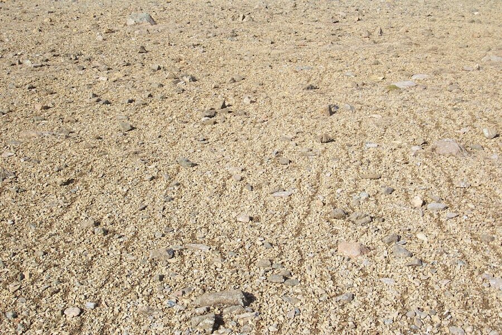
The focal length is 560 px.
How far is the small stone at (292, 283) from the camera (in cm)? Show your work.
Edges: (284, 282), (299, 282)
Physical size ≈ 9.0 cm
Size in pixels = 299 - 284 = 15 px
Distance = focal length * physical size / size in pixels = 560 * 9.0 / 15 = 336.0 cm
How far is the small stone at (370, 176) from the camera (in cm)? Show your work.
Edges: (360, 176), (381, 176)
Physical size ≈ 16.6 cm
Size in pixels = 381 - 360 = 21 px
Distance = focal length * physical size / size in pixels = 560 * 16.6 / 21 = 442.7 cm
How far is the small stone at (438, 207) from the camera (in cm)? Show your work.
Edges: (427, 206), (446, 207)
Physical size ≈ 14.1 cm
Size in pixels = sqrt((446 - 427)^2 + (207 - 206)^2) = 19 px
Distance = focal length * physical size / size in pixels = 560 * 14.1 / 19 = 415.6 cm
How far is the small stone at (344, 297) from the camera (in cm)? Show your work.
Edges: (335, 299), (353, 296)
Physical size ≈ 10.7 cm
Size in pixels = sqrt((353 - 335)^2 + (299 - 296)^2) = 18 px
Distance = focal length * physical size / size in pixels = 560 * 10.7 / 18 = 332.9 cm
